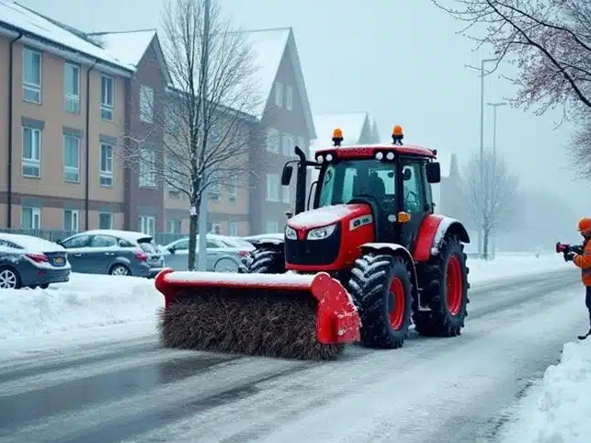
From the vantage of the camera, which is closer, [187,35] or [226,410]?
[226,410]

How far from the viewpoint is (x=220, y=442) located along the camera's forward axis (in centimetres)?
600

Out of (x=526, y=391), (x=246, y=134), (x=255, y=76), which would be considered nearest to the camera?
(x=526, y=391)

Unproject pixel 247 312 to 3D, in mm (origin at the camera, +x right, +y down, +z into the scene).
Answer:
(-585, 1106, 10053)

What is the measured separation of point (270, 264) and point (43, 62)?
24.4 meters

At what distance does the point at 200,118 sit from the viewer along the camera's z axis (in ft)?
72.1

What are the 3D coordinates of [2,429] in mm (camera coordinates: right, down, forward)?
(-2233, 1585, 6251)

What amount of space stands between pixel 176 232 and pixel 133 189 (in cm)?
499

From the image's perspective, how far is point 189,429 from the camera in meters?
6.39

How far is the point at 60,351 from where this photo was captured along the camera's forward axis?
1054 cm

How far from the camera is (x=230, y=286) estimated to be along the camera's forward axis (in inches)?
395

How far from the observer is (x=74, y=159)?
35104 mm

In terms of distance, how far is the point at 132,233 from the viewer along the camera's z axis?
988 inches

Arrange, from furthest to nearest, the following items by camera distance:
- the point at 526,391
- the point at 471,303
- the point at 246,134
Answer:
the point at 246,134
the point at 471,303
the point at 526,391

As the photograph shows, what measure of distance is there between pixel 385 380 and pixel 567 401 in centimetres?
231

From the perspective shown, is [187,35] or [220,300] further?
[187,35]

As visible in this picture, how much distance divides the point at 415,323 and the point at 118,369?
502cm

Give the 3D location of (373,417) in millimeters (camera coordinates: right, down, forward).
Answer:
(657, 1651, 6949)

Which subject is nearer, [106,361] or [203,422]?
[203,422]

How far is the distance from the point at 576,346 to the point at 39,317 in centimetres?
809

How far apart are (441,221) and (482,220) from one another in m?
42.4

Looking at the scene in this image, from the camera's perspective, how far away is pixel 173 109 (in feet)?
79.8

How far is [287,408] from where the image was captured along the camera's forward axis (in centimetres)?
719
